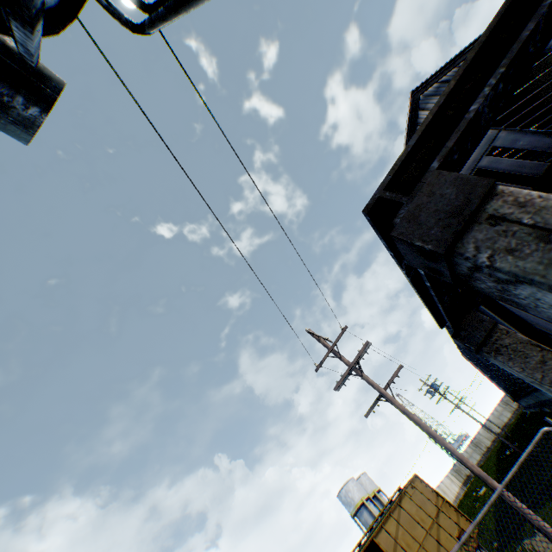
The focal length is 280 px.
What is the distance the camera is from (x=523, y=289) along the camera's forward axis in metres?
0.91

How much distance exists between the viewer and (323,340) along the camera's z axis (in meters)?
11.9

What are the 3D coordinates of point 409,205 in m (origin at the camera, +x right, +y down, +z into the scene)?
(0.57, -0.30, 1.18)

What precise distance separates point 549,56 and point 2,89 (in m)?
35.3

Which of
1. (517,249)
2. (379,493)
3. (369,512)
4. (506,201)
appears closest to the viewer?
(517,249)

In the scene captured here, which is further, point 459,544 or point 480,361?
point 480,361

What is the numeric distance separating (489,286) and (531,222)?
270 millimetres

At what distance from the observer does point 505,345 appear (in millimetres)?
2477

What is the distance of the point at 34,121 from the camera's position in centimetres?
270

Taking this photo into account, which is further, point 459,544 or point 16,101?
point 459,544

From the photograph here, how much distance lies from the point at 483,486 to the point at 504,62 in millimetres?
50100

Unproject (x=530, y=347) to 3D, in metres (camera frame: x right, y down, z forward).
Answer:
(2.19, 0.61, 2.38)

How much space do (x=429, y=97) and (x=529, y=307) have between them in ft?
85.8

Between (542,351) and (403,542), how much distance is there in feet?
51.6

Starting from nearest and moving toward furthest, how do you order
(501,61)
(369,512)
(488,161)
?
1. (501,61)
2. (488,161)
3. (369,512)

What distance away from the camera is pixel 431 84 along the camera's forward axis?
2086 centimetres

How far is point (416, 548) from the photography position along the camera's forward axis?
1242 centimetres

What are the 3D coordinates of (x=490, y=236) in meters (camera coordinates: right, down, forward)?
(0.75, -0.14, 0.96)

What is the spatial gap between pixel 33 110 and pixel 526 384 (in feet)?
103

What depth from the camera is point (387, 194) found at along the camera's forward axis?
1.26 meters

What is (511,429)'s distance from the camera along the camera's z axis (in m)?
45.6

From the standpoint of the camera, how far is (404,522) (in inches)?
526

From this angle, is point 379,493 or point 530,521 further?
point 379,493
